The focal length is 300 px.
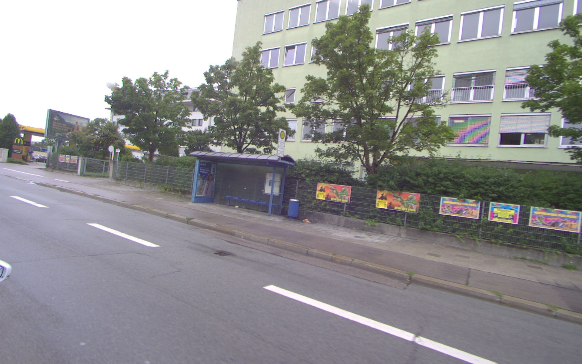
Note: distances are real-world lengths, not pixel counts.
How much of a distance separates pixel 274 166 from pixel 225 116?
496cm

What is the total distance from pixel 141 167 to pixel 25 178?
8180mm

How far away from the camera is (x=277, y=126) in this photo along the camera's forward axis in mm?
17065

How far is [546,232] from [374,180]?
5.70m

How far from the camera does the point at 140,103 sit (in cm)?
2196

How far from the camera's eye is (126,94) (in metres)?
19.6

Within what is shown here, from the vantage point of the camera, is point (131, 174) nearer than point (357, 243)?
No

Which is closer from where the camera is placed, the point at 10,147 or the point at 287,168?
the point at 287,168

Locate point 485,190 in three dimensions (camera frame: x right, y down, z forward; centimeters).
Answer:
(663, 2, 1026)

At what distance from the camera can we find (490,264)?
27.7 feet

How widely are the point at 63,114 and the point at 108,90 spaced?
17573 millimetres

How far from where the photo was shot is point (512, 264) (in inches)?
337

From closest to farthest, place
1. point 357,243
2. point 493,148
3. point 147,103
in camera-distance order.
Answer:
point 357,243
point 493,148
point 147,103

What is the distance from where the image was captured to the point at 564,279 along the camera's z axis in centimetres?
751

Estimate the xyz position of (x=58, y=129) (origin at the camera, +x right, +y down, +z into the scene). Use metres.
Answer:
(-24.80, -6.16, 31.75)

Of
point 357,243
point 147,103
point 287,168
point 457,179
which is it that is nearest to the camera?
point 357,243

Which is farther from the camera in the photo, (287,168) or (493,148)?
(493,148)

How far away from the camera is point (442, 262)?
8.03 metres

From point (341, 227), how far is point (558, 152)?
45.4 feet

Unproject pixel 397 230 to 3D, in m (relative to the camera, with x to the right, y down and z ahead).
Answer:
(4.03, 1.51, 11.49)

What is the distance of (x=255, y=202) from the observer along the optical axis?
14.6m

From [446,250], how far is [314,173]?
20.6 ft

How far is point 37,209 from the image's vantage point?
923 centimetres
